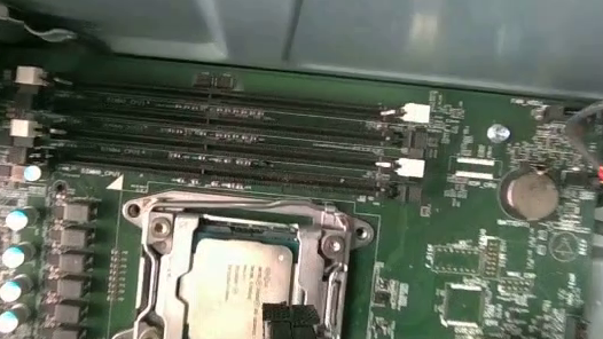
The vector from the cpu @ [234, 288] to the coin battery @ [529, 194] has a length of 12.6 centimeters.
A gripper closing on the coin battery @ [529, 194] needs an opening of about 2.2 centimeters.
